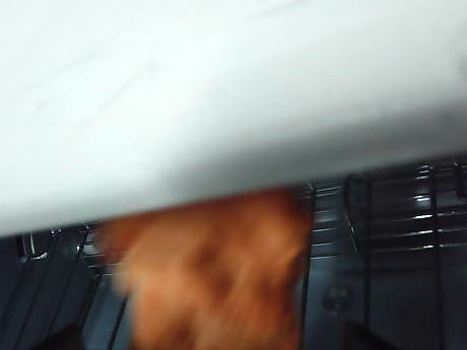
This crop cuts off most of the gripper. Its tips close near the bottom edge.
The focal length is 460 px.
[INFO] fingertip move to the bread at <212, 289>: left by 0.0 inches, up by 1.0 inches and back by 0.8 inches
